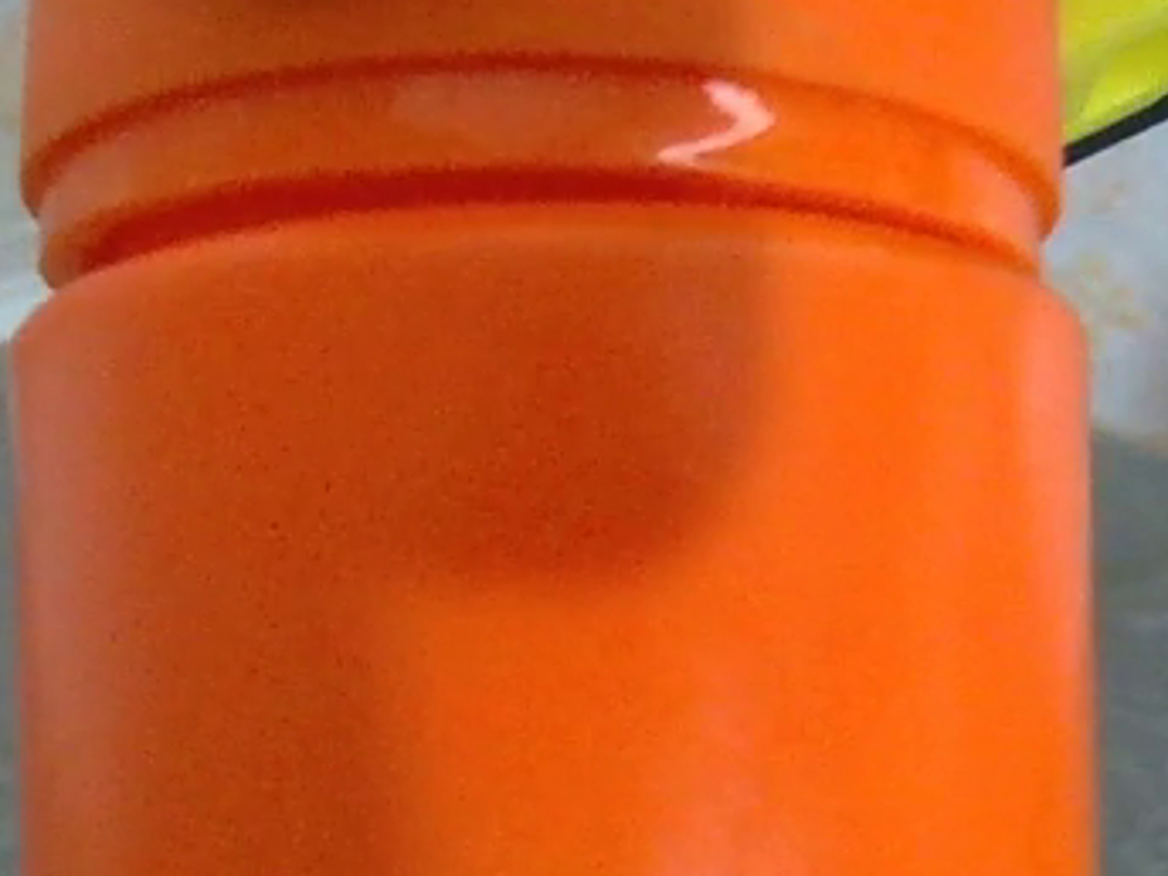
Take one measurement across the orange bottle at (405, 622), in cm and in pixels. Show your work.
Real span ≈ 4.7 cm
Endpoints: (23, 629), (1089, 610)
Span in the image = √((1089 - 23)² + (629 - 610)²) = 1066 px
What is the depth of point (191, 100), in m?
0.053
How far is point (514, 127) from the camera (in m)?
0.049
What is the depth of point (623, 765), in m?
0.049
